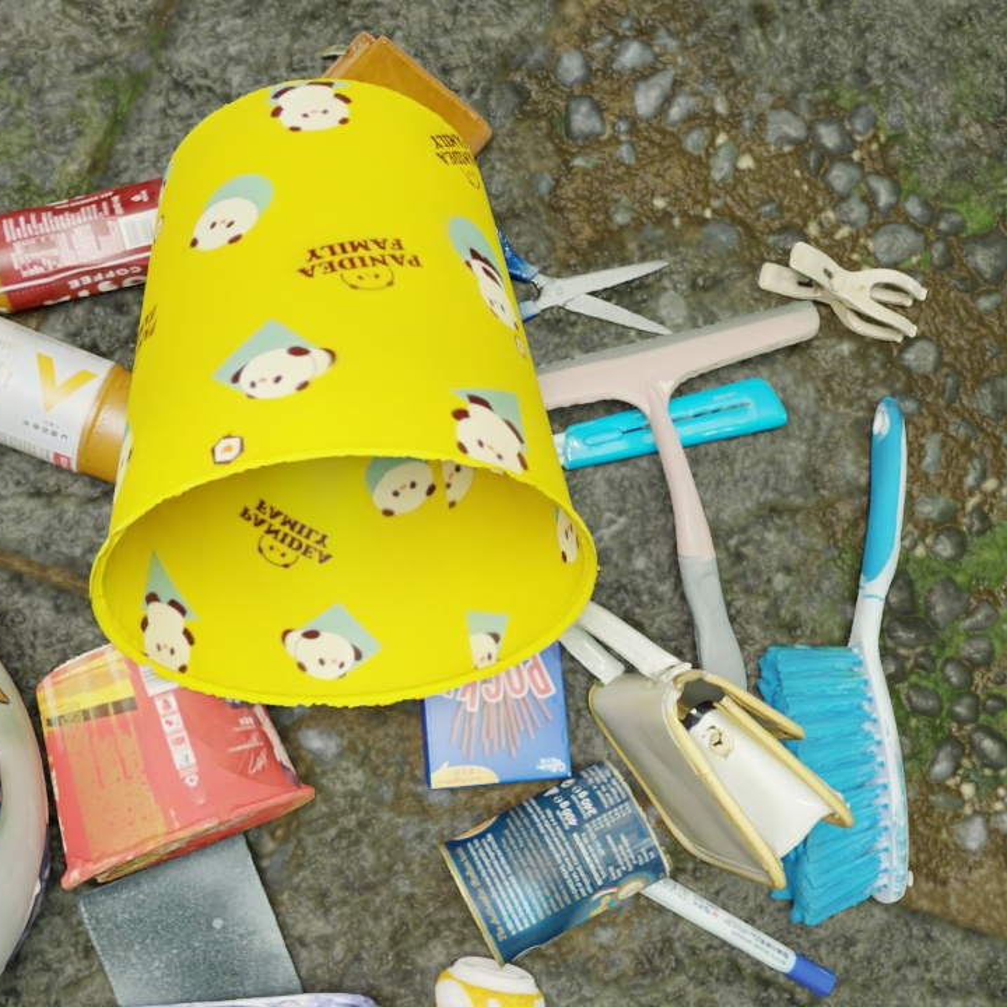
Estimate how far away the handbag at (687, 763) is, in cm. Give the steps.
Edge pixels: (559, 639), (786, 885)
Real size across the line of sight ≈ 18.4 cm
Size in the image = √((786 − 559)² + (885 − 639)²) = 335 px
Focal length ≈ 1280 px
Depth = focal length × real size / size in the image = 1280 × 18.4 / 335 = 70.3 cm
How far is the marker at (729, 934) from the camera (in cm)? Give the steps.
Edge pixels: (652, 884), (833, 988)
Real size across the line of sight ≈ 12.4 cm
Size in the image = √((833 − 652)² + (988 − 884)²) = 209 px
Depth = focal length × real size / size in the image = 1280 × 12.4 / 209 = 75.9 cm
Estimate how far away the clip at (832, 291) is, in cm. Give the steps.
Edge pixels: (757, 280), (917, 329)
Real size across the line of sight ≈ 10.6 cm
Size in the image = √((917 − 757)² + (329 − 280)²) = 167 px
Depth = focal length × real size / size in the image = 1280 × 10.6 / 167 = 81.2 cm
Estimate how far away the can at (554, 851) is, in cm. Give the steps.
Edge pixels: (468, 907), (642, 815)
Real size across the line of sight ≈ 11.2 cm
Size in the image = √((642 − 468)² + (907 − 815)²) = 197 px
Depth = focal length × real size / size in the image = 1280 × 11.2 / 197 = 72.8 cm
